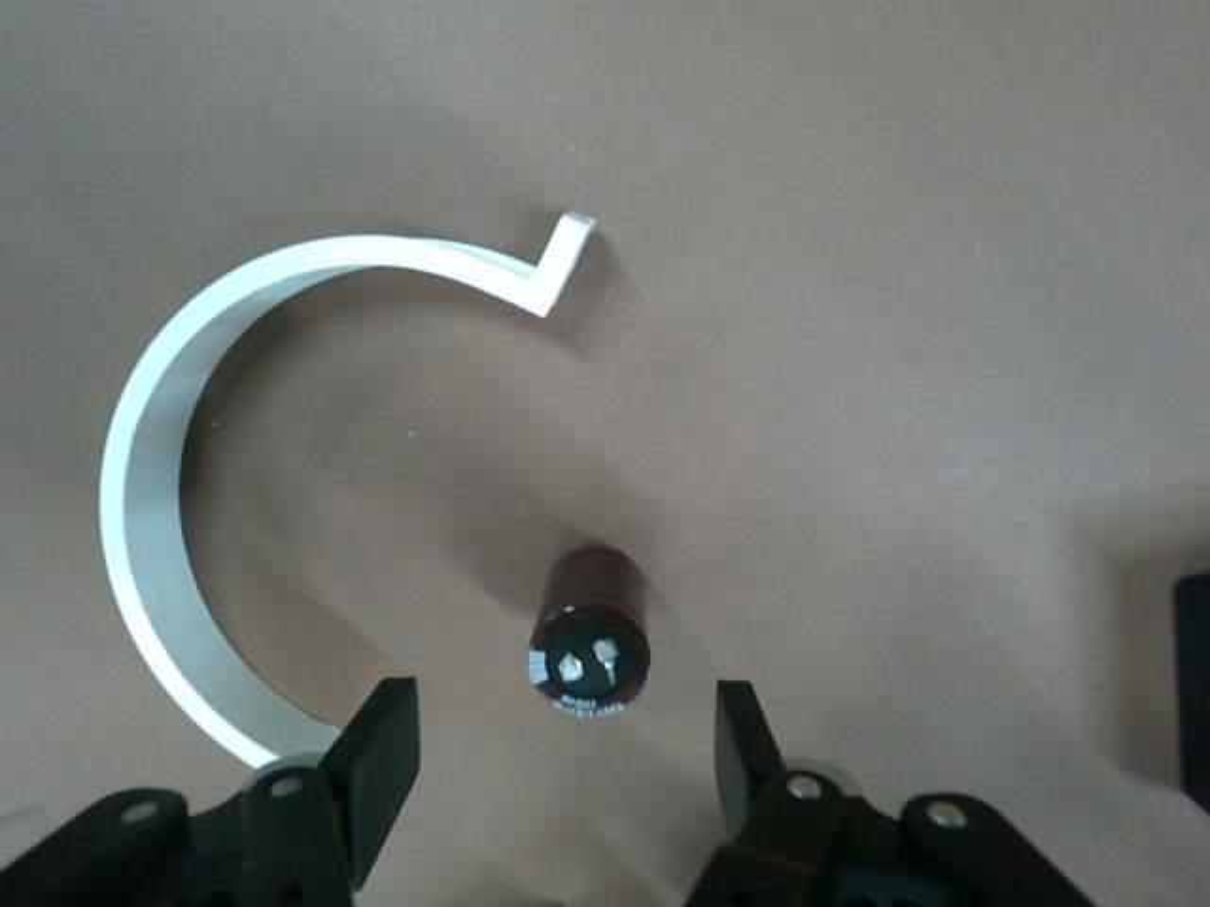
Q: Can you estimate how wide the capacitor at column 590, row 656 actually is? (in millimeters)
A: I'd put it at 25 mm.
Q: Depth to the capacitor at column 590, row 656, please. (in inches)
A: Looks like 6.6 in.
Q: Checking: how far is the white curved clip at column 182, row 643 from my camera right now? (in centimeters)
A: Close to 20.5 cm.
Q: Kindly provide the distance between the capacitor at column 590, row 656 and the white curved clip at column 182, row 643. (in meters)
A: 0.122 m
